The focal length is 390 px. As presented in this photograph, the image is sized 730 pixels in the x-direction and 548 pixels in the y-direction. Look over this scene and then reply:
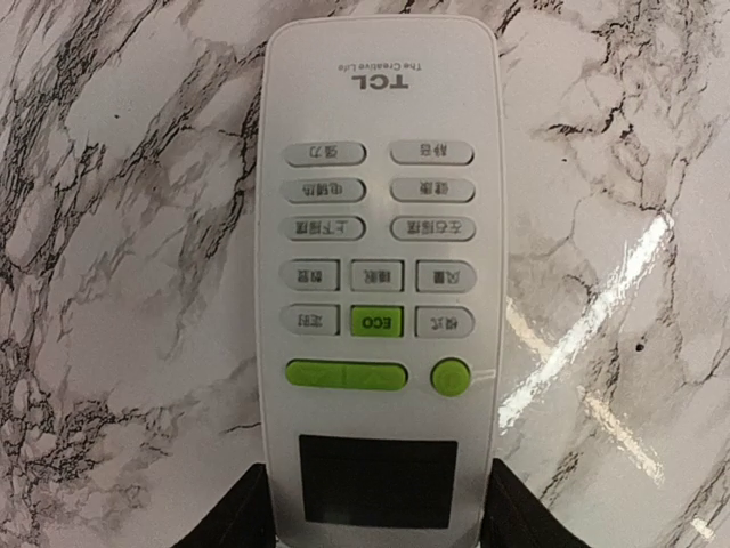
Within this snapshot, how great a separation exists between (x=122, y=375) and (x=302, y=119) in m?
0.100

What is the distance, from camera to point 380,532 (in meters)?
0.080

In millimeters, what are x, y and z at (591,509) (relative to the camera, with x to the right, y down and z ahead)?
(75, 78, 101)

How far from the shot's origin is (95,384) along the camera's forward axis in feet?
0.359

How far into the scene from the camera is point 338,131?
7.5cm

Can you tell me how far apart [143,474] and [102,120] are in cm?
12.6

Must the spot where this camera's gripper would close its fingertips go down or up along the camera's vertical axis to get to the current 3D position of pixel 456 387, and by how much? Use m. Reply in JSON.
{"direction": "up", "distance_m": 0.031}

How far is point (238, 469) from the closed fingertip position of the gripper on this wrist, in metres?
0.046

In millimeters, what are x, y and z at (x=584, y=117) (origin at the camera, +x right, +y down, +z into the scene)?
(60, -47, 91)

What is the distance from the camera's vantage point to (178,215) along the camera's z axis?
10.2 cm

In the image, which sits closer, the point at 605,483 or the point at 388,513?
the point at 388,513

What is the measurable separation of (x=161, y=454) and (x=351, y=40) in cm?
13.6

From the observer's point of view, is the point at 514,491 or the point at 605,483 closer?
the point at 514,491

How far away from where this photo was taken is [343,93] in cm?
7.5

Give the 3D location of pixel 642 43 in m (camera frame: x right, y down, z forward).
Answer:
(0.087, -0.077, 0.086)

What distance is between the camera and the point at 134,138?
0.101 m

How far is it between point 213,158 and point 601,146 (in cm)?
11.0

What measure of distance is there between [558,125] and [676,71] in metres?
0.056

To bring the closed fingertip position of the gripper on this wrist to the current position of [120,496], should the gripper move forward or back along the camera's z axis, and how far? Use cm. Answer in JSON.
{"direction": "forward", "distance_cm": 2.1}

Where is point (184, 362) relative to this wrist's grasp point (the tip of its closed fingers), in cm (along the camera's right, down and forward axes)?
(-5.8, -2.9, 1.2)

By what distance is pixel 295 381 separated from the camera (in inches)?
3.10

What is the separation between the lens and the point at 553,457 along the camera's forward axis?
3.95 inches

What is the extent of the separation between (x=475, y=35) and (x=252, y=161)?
0.065 metres

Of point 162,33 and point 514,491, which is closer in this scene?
point 514,491

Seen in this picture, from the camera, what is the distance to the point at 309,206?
0.076 meters
